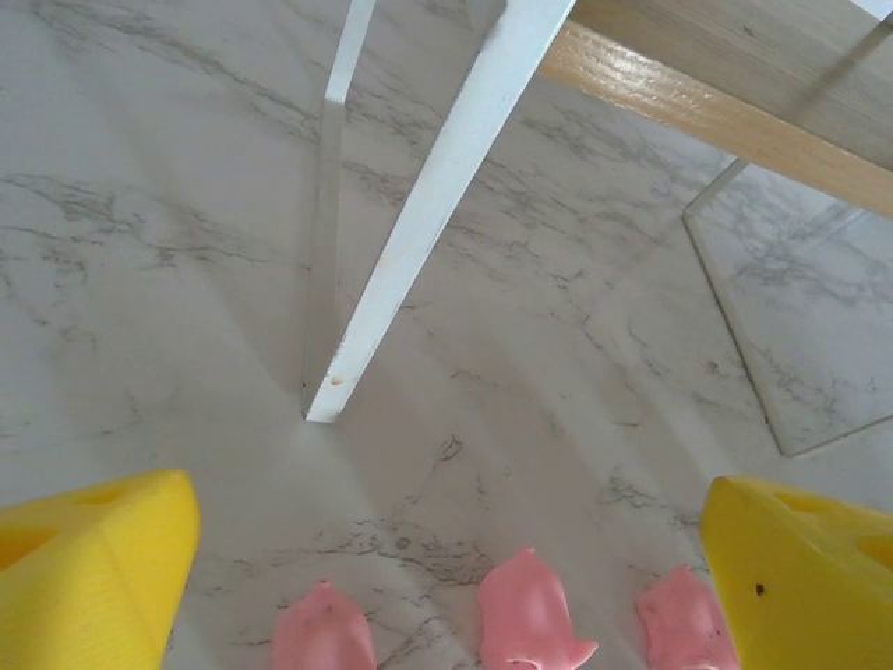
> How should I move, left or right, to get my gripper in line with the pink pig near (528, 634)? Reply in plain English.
To line up with the pink pig near (528, 634), the gripper must shift right.
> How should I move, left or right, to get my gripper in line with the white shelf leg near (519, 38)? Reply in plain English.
To line up with the white shelf leg near (519, 38), the gripper must shift right.
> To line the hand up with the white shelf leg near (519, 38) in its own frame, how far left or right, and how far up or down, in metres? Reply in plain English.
The alignment correction needed for the white shelf leg near (519, 38) in the gripper frame is 0.011 metres right and 0.071 metres up.
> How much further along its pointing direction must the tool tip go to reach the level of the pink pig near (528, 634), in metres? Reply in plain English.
In the gripper's forward direction, the gap from the tips to the pink pig near (528, 634) measures 0.037 metres.
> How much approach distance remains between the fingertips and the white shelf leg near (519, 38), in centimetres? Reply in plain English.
The axial distance from the jaws to the white shelf leg near (519, 38) is 3.8 centimetres.
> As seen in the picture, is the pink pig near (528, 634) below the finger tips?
Yes.
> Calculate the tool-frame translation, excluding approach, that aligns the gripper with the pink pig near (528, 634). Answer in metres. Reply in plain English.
To line the gripper up with the pink pig near (528, 634) in its own frame, it should move 0.025 metres right and 0.099 metres down.
